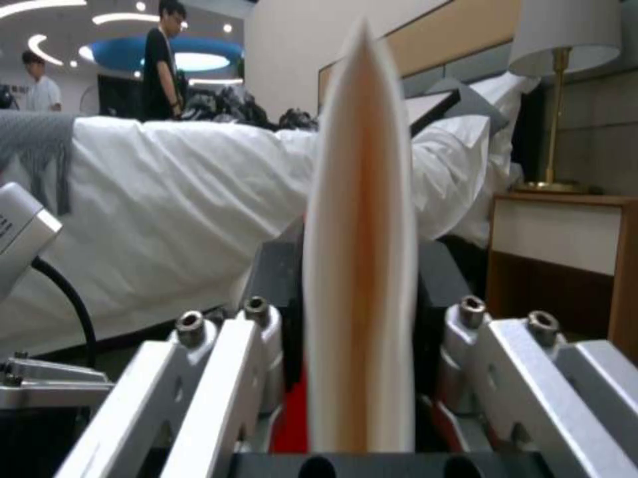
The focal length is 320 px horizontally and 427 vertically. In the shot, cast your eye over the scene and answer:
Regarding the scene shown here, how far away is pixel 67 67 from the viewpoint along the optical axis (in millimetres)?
4581

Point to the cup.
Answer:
(361,253)

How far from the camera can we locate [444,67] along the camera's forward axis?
5.300 ft

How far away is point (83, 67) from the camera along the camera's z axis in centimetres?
464.6

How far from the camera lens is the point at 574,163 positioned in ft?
3.841

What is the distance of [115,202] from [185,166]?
0.390 ft

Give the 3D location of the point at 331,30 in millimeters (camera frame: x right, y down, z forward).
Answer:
(91, -1245, 2550)

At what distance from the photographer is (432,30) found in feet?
5.460

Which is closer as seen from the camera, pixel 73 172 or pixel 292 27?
pixel 73 172

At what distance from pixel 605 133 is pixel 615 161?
0.080 metres

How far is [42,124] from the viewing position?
0.491m

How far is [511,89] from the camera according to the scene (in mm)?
1202

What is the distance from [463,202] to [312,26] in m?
2.308

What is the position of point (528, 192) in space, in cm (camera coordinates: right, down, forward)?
(69.3, -12.1, 106.9)

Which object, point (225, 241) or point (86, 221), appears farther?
point (225, 241)

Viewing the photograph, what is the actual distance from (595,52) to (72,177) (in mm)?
1430

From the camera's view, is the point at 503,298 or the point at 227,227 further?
the point at 503,298

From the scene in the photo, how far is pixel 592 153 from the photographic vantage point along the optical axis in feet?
3.684
